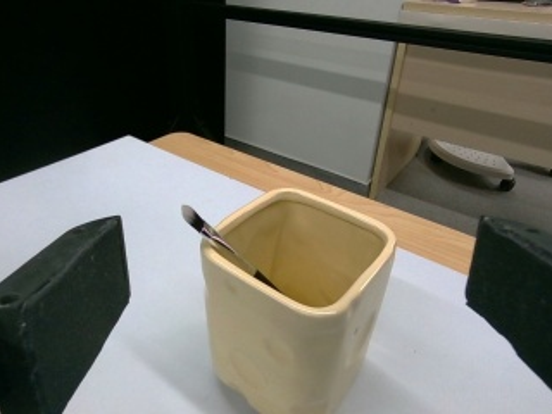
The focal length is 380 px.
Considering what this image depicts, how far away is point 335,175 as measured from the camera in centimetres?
161.2

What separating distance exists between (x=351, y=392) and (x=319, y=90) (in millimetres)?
1369

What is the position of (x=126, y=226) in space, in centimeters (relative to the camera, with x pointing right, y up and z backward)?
(-14.9, -2.0, -37.1)

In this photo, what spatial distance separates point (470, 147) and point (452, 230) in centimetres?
101.7

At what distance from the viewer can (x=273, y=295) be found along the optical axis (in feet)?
0.52

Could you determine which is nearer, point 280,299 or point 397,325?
point 280,299

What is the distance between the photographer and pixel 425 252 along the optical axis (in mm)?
386

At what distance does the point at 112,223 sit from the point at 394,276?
0.940 feet

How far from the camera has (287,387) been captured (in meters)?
0.18

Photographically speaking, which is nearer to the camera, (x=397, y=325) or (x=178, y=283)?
(x=397, y=325)

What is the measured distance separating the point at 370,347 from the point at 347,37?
1271 millimetres

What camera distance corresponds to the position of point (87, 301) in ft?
0.24

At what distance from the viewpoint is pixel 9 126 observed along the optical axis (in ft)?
3.30

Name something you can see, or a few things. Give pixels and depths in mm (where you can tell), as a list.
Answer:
- thin metal handle [216,238]: 184 mm
- cream ceramic cup [295,294]

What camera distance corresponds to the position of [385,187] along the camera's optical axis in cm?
166.8

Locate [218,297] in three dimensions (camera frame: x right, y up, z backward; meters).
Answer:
(-0.029, -0.045, -0.186)

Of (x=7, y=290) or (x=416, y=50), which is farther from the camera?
(x=416, y=50)

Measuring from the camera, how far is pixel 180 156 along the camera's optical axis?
550mm
